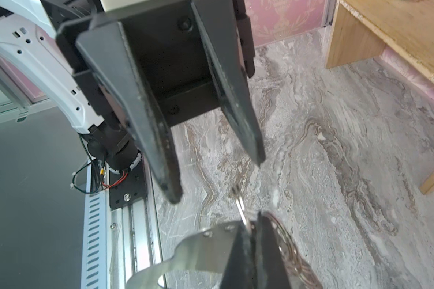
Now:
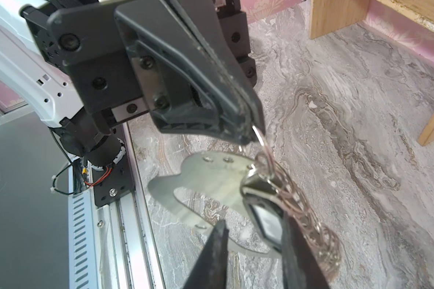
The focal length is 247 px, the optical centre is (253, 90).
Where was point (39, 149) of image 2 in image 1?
[62, 144]
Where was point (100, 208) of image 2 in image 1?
[113, 211]
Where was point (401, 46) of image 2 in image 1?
[414, 88]
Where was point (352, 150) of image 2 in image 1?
[355, 189]
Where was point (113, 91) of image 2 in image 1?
moved
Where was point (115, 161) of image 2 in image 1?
[131, 167]
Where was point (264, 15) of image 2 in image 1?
[283, 36]
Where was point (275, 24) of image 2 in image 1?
[293, 48]
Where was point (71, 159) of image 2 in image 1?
[91, 158]
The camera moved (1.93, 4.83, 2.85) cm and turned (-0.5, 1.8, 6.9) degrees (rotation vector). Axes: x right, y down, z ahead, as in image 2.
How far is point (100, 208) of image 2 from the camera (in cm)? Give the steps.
In image 1: (113, 211)
Lens distortion: small, but non-square pixels can throw off triangulation
Depth ≈ 45.4 cm
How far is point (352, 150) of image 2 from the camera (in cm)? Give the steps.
In image 1: (355, 189)
Lens distortion: small, but non-square pixels can throw off triangulation
Depth ≈ 48.4 cm
